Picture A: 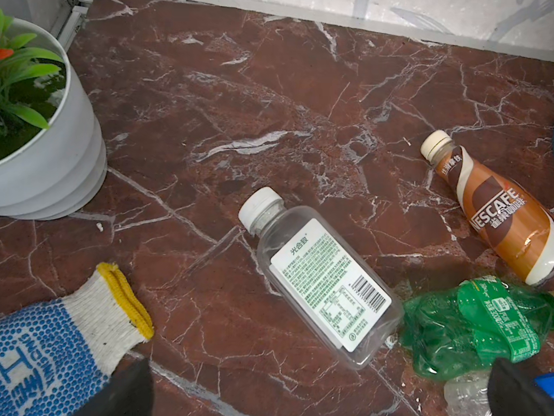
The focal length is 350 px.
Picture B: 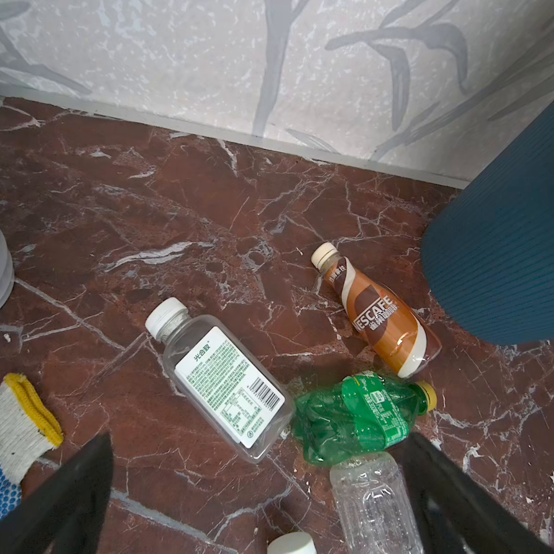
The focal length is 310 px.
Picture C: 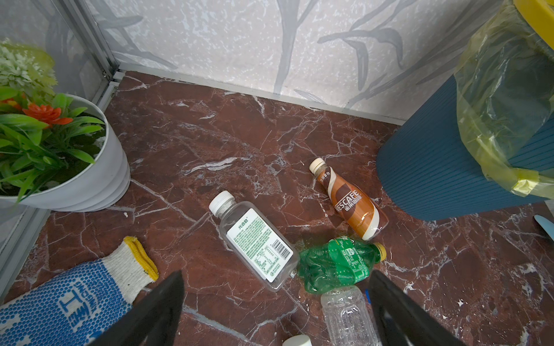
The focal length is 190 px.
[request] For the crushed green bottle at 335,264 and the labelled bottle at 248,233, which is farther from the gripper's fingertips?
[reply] The crushed green bottle
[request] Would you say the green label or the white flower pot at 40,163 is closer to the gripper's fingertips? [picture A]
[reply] The green label
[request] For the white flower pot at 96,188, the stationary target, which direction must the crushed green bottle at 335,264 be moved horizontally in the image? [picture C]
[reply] Left
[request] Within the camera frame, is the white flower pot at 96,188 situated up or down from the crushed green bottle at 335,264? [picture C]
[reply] Up
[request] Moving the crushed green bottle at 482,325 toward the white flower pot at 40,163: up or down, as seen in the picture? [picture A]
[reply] Up
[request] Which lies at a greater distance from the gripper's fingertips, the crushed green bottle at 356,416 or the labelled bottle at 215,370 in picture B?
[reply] The crushed green bottle
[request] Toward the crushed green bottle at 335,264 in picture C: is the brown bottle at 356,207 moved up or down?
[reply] Down
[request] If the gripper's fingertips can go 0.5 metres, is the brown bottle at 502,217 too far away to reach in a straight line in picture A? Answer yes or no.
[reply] No
